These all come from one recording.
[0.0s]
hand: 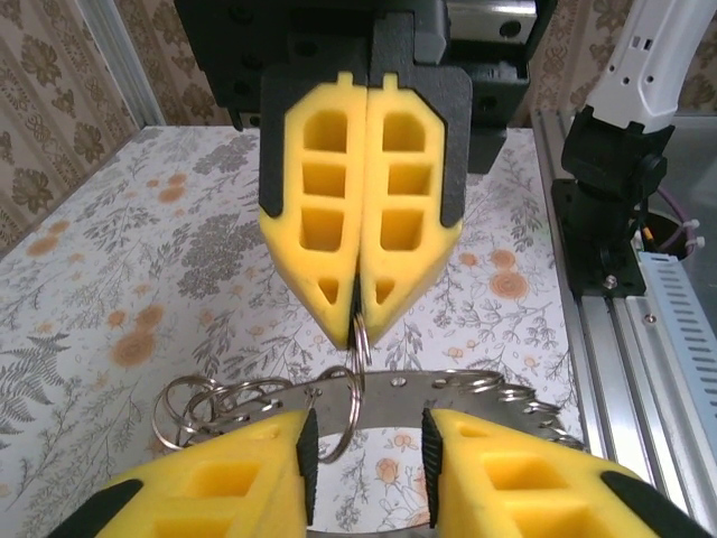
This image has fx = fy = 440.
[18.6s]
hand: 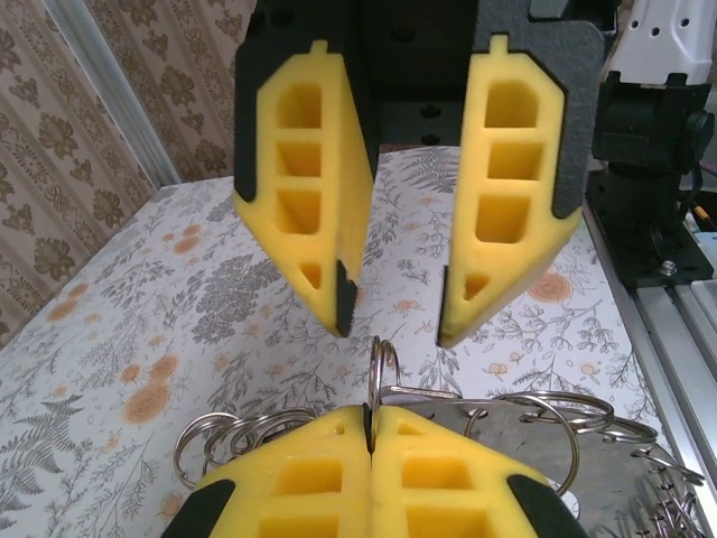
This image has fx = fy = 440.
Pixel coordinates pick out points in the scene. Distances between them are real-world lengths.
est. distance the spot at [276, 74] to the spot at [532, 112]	2.3 inches
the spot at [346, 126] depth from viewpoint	4.1 inches
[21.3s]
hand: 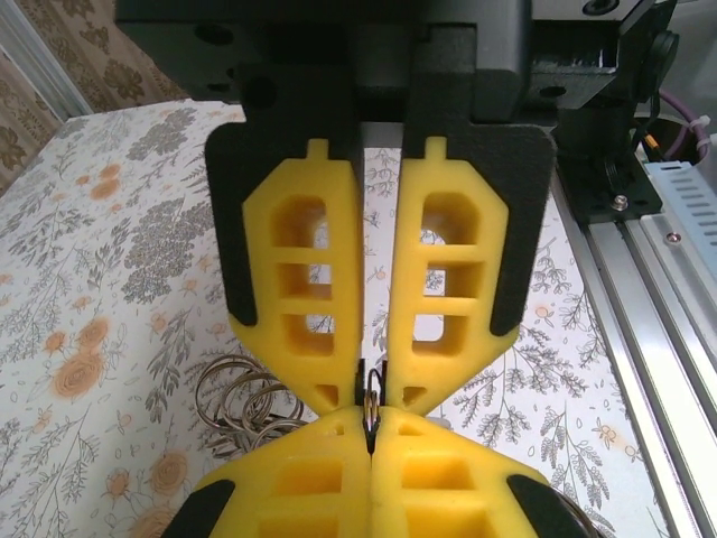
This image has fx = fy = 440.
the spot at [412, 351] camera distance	3.5 inches
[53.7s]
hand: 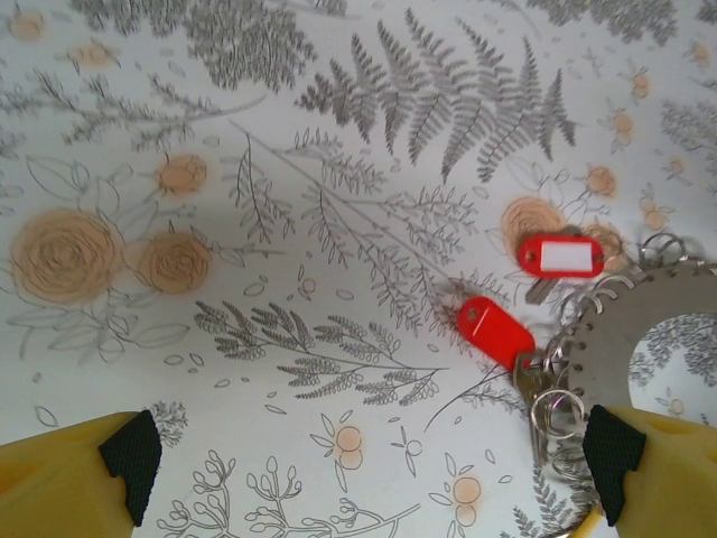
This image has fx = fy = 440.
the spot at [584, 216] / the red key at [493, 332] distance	3.6 inches
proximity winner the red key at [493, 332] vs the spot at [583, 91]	the red key at [493, 332]
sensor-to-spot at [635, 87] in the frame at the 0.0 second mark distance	14.3 inches
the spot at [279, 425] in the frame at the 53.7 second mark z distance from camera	7.0 inches
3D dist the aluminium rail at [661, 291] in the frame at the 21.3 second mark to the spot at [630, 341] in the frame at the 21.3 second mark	2.0 inches
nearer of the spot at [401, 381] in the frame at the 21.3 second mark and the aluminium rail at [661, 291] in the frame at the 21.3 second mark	the spot at [401, 381] in the frame at the 21.3 second mark
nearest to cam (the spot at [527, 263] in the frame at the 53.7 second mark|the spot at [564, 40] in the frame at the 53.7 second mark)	the spot at [527, 263] in the frame at the 53.7 second mark
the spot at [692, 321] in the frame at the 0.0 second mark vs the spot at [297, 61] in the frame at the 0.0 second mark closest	the spot at [297, 61] in the frame at the 0.0 second mark
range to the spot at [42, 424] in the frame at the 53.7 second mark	6.3 inches
